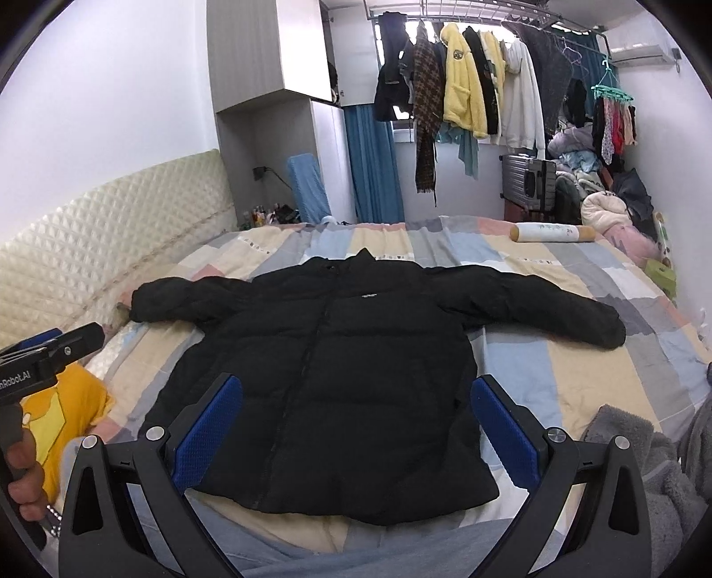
How far away does point x=414, y=327 sit from the point where this was shot, in cm? Tell me briefly.
49.3 cm from the camera.
How far into the scene is point x=335, y=366, counting from the camera, in cm? Answer in a sentence.
That's 42.7 cm.
Tell me the distance from the camera to point x=326, y=124. (Unit: cm) Answer in a sentence.
The depth is 157.1 cm.
Tell me the distance from the viewpoint to point x=321, y=111. (Unit: cm) Tell me briefly.
About 146.8 cm.
Next, the distance between point x=335, y=366 and point x=326, y=124. (Unit: cm) Answer in a sentence.
The distance is about 171.2 cm.
In this picture, how far from the camera is point x=452, y=224, in cm? Tell me briefly.
100.8 cm, roughly.
i need the depth for point x=143, y=149
(Unit: cm) Tell me briefly.
About 82.3 cm from the camera.
Find the depth of point x=361, y=407. (Unit: cm) Tell me briefly.
Maybe 35.1 cm.
